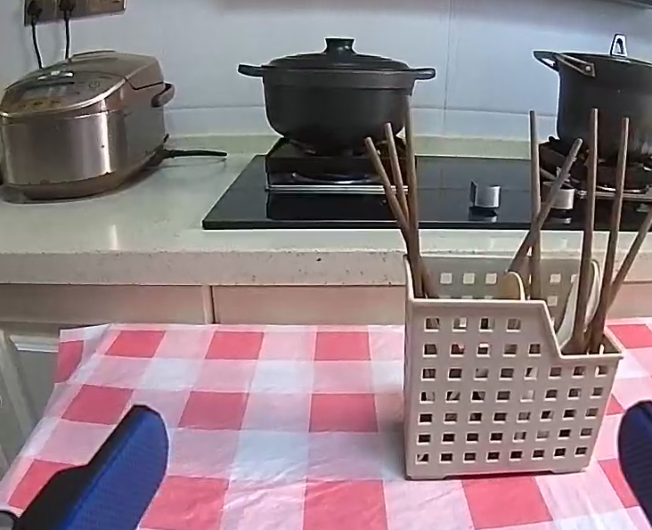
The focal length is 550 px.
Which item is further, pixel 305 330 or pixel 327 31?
pixel 327 31

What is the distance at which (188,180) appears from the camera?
884mm

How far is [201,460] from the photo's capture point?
1.323 ft

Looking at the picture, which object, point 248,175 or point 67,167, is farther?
point 248,175

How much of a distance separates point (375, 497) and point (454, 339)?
0.431 feet

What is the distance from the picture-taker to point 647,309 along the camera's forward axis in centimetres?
59.7

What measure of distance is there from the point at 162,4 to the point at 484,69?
2.270 feet

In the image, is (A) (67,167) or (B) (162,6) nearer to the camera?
(A) (67,167)

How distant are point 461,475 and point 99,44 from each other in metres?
1.097

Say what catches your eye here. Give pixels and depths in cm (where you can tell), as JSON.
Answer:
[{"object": "white perforated utensil holder", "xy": [507, 387], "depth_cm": 34.1}, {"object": "stove", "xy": [484, 205], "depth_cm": 66.3}, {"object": "pale spoon", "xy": [512, 285]}, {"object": "counter", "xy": [38, 232], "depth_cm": 64.7}]

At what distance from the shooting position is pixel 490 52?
1051 mm

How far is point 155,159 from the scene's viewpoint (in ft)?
3.181

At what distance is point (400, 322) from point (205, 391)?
233 millimetres

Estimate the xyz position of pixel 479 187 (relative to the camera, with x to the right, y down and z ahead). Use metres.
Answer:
(0.190, -0.097, 0.662)

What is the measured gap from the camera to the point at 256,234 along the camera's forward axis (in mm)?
615

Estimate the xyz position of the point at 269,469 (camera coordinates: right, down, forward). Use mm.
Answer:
(-45, 154, 395)

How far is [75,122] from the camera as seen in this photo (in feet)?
2.424

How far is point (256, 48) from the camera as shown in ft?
3.476
